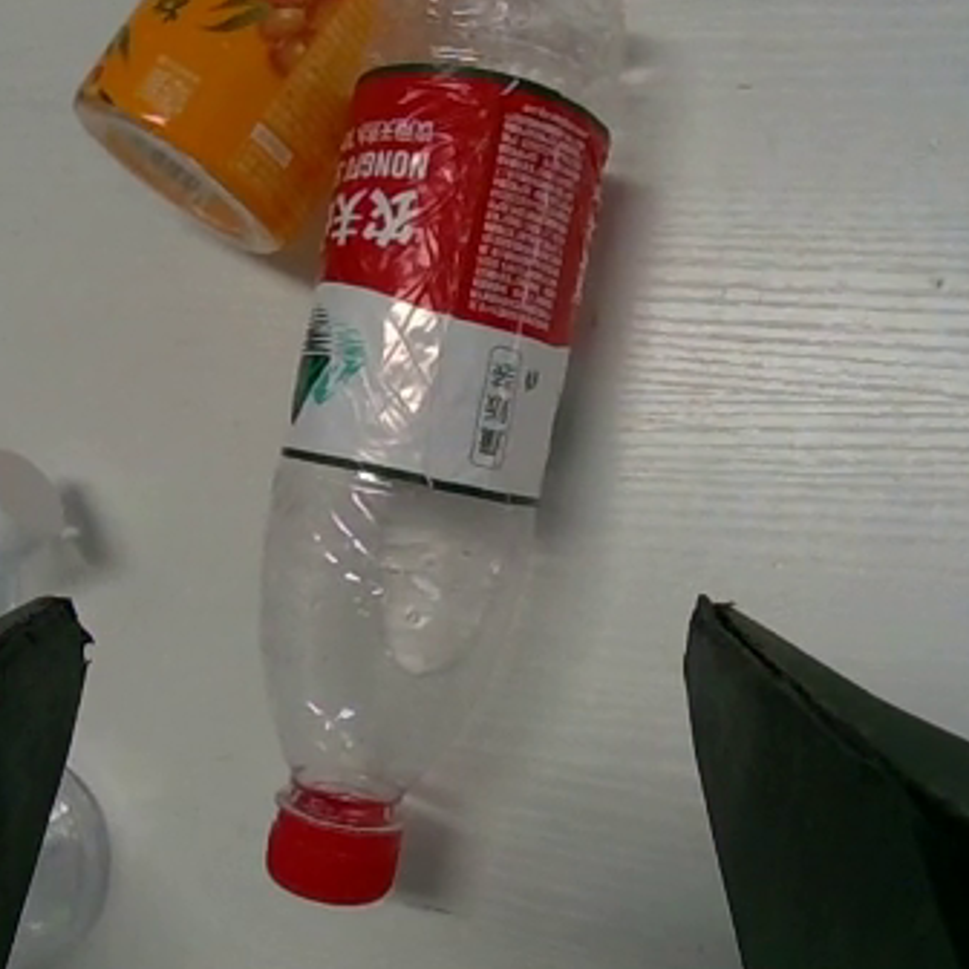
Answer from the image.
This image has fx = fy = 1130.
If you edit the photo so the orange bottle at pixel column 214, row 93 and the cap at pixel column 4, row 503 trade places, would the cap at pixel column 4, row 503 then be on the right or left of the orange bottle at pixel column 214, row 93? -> right
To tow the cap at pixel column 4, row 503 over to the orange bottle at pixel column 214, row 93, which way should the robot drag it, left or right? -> right
